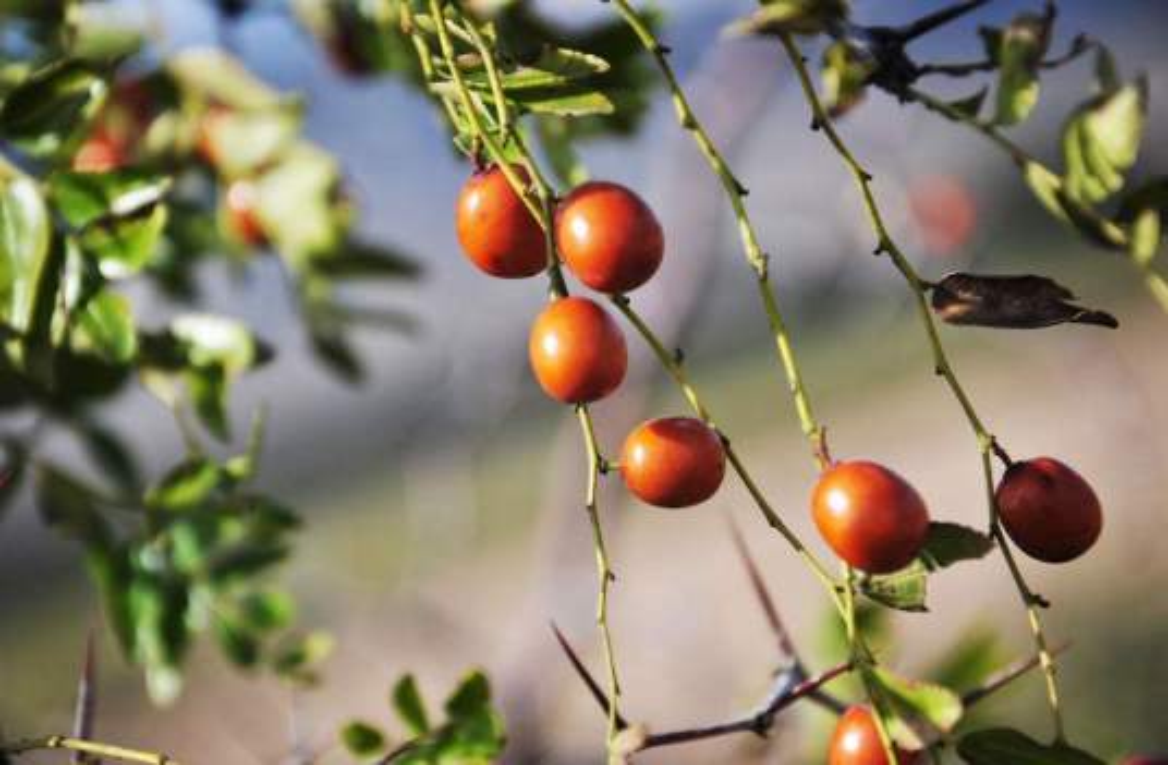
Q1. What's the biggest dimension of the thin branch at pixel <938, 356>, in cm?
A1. 11.5 centimetres

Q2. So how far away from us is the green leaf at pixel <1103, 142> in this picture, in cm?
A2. 30.9 centimetres

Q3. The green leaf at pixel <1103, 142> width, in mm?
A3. 11 millimetres

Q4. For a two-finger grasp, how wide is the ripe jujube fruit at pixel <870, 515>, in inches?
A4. 0.7 inches

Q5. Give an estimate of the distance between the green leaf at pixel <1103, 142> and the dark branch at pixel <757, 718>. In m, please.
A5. 0.101 metres

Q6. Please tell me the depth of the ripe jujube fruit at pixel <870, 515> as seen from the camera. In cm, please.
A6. 29.7 centimetres

